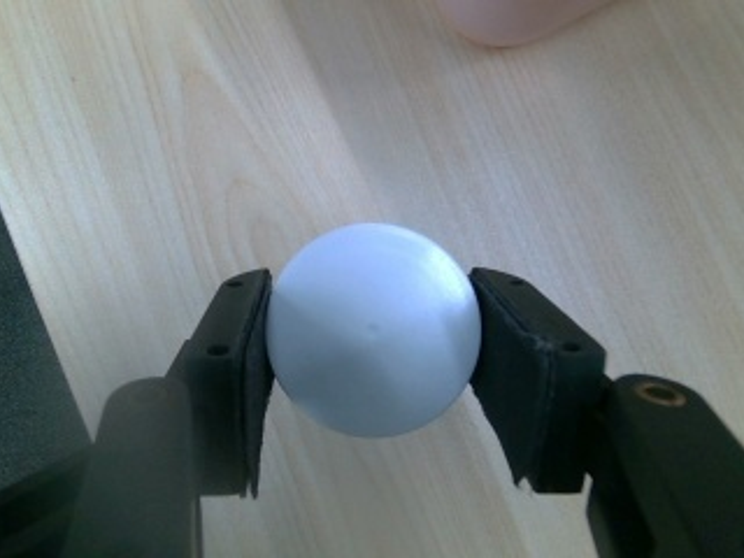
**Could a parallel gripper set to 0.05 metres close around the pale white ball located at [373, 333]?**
Yep.

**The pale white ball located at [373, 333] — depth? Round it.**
9 centimetres.

